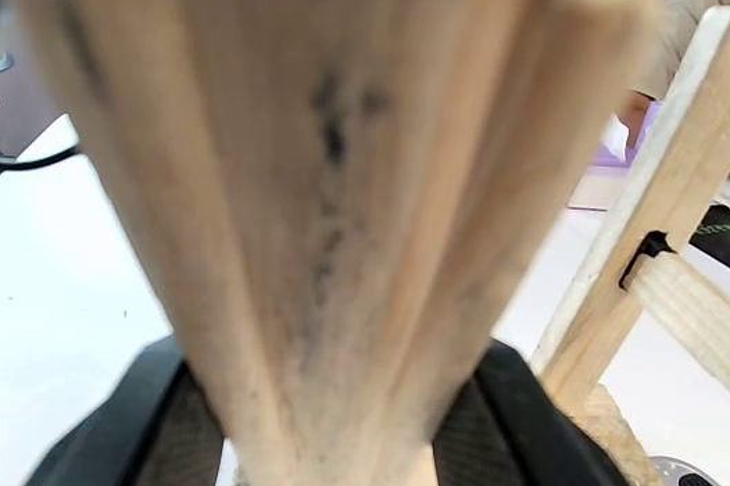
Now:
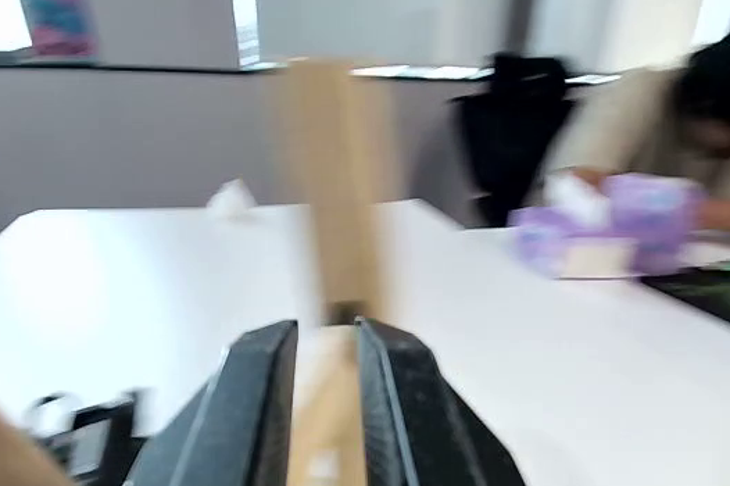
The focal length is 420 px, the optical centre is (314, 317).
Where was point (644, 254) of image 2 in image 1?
hidden
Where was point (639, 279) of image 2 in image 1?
hidden
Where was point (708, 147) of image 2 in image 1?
out of view
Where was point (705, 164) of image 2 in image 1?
out of view
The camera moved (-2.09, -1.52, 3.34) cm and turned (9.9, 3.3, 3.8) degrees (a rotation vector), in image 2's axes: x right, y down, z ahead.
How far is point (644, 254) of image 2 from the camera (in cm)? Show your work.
Same point in image 1: hidden, so can't triangulate
Estimated depth ≈ 56.1 cm
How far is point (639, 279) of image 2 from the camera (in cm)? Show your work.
Same point in image 1: hidden, so can't triangulate
Estimated depth ≈ 55.8 cm
